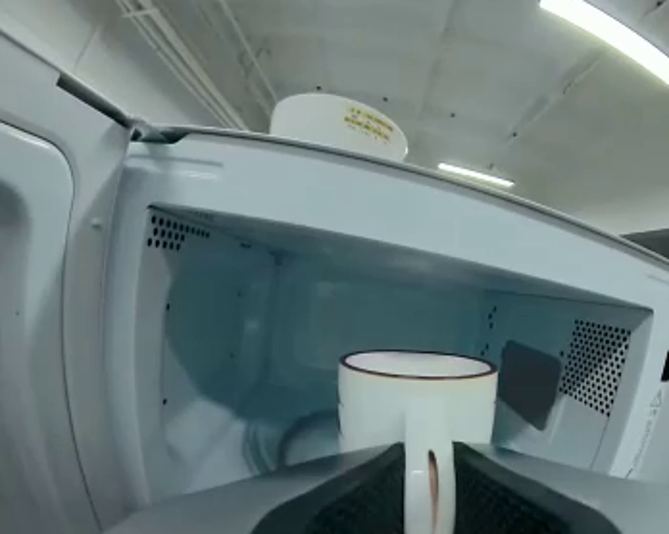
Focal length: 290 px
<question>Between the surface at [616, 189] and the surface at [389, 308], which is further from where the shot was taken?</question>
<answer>surface at [616, 189]</answer>
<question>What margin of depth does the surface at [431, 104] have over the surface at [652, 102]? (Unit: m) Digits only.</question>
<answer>2.2</answer>
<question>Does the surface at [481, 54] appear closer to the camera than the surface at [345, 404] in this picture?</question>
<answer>No.</answer>
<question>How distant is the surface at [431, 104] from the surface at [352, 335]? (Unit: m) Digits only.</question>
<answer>4.8</answer>
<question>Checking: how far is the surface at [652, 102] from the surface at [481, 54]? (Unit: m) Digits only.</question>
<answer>2.1</answer>
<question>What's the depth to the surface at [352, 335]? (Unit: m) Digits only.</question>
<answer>0.4</answer>
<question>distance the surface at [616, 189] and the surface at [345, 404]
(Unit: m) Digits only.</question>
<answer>4.6</answer>
